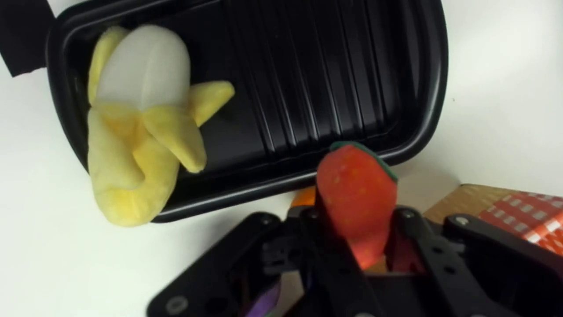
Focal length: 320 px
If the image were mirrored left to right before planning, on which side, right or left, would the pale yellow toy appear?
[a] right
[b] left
[a]

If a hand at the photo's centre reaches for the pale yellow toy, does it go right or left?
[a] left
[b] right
[a]

